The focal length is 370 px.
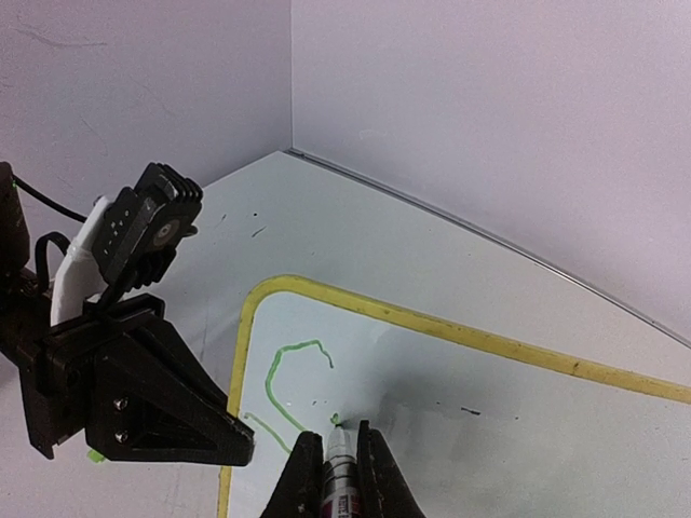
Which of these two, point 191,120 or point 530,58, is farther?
point 191,120

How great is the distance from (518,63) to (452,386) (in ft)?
1.343

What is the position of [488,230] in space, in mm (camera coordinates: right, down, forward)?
(224, -44, 524)

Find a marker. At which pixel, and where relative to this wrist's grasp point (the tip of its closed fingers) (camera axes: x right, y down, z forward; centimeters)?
[340, 467], offset (-0.2, -0.3, -1.7)

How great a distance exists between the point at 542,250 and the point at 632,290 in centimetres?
14.8

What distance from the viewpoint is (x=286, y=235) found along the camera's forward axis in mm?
476

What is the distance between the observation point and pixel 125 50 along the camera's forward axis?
1.178ft

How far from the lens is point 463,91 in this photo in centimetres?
43.7

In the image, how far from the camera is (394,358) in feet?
0.452

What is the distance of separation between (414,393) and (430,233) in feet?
1.243

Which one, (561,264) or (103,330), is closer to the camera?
(103,330)

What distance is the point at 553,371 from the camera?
119mm

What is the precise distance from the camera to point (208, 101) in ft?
1.643

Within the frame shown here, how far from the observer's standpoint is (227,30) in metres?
0.457

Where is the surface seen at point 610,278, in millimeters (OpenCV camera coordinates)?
(378, 26, 422)

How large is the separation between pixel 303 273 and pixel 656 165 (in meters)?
0.445

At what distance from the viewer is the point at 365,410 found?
0.465 feet

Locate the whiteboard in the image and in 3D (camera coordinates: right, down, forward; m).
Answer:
(486, 410), at (0.057, 0.058, 0.127)

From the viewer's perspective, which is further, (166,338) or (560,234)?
(560,234)
